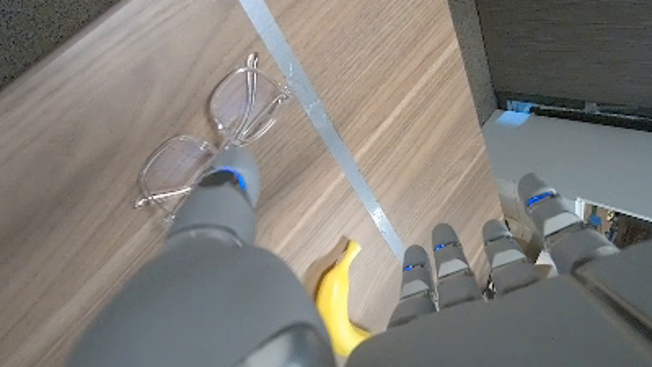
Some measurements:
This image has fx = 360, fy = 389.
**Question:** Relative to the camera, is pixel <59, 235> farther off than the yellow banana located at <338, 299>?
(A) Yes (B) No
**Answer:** (B) No

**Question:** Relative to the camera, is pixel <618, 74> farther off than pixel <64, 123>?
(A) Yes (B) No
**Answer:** (A) Yes

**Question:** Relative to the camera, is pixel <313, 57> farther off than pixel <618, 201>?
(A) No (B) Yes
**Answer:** (A) No

